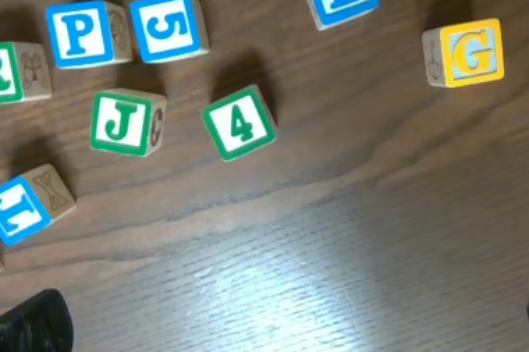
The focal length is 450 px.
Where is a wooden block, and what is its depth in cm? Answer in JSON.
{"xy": [461, 46], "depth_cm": 22.2}
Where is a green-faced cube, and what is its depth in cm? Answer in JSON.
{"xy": [130, 110], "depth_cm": 22.8}
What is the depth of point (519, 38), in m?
0.252
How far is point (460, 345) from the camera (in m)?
0.286
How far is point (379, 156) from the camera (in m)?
0.264
